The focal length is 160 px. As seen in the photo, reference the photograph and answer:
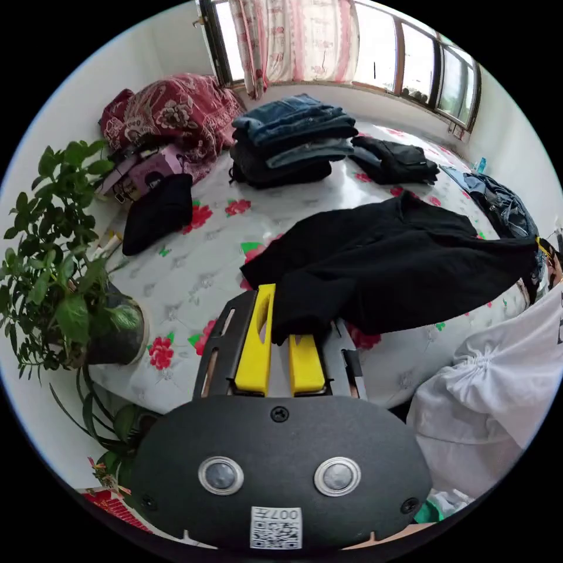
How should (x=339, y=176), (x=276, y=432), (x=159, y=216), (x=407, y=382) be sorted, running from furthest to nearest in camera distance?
(x=339, y=176)
(x=159, y=216)
(x=407, y=382)
(x=276, y=432)

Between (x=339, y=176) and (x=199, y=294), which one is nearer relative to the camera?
(x=199, y=294)

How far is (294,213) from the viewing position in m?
0.49

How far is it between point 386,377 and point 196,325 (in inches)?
17.49

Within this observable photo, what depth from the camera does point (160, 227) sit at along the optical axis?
0.47 metres

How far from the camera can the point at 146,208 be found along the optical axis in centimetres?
46.2

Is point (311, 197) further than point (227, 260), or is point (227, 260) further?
point (311, 197)

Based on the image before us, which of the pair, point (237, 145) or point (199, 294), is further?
point (237, 145)

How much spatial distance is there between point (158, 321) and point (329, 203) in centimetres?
64.4

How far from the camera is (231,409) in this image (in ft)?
0.15

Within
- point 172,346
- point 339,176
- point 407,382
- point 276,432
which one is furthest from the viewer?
point 339,176

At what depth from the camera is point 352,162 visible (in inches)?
25.99

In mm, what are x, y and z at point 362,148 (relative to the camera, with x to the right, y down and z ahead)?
(373, -659, 579)

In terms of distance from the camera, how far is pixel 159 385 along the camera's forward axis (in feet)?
0.97

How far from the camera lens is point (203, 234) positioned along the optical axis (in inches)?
19.18

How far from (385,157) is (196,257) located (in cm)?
82.4

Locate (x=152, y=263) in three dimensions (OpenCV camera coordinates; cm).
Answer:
(-45.7, -7.7, 46.4)

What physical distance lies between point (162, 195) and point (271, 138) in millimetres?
428

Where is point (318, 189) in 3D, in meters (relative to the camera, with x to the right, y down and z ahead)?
(0.126, -0.354, 0.549)

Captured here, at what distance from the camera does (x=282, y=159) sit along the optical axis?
43.8 centimetres

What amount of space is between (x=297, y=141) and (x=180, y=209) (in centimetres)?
43.3

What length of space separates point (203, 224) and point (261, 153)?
30.1cm

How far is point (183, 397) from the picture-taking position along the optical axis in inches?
11.17
